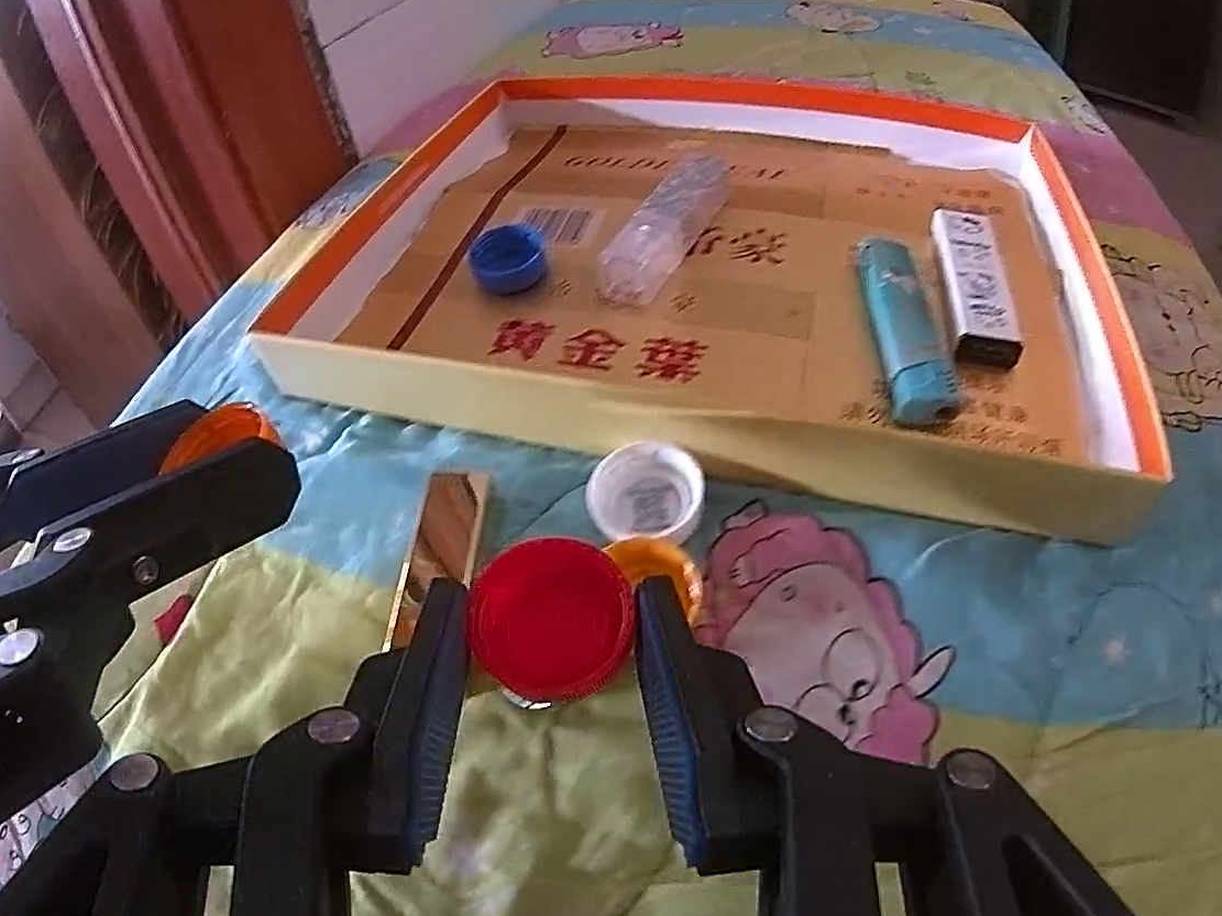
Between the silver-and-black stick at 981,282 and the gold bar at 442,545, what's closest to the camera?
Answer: The gold bar.
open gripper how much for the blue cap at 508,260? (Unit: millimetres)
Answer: 33 mm.
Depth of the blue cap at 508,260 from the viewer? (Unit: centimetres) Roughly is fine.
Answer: 27 cm.
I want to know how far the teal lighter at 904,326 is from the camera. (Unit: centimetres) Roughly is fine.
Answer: 20 cm.
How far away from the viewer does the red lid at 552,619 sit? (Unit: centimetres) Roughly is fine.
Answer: 12 cm.
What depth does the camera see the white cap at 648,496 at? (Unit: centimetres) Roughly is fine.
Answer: 19 cm.
